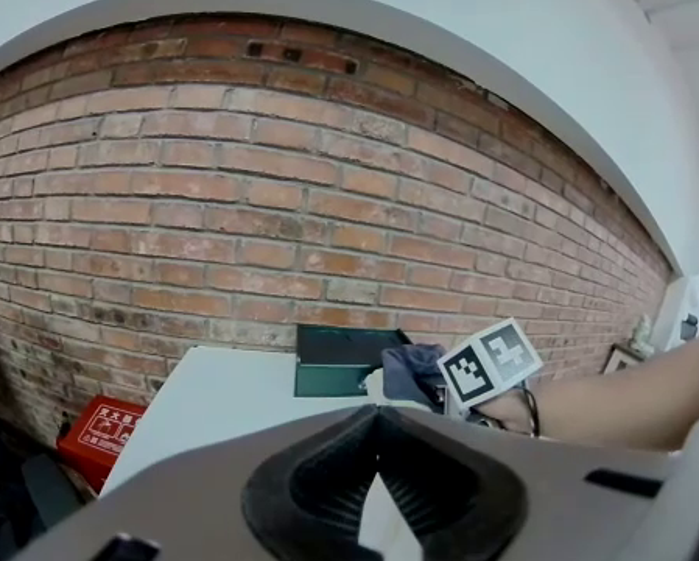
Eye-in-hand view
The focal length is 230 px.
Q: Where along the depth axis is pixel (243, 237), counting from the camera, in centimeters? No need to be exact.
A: roughly 45 cm
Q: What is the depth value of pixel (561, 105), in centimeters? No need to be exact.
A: roughly 34 cm
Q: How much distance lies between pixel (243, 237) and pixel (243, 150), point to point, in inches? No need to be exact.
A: roughly 7 in
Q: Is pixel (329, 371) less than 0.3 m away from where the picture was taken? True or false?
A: false
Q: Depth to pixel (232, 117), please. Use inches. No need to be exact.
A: roughly 15 in
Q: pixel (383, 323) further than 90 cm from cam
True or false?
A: false
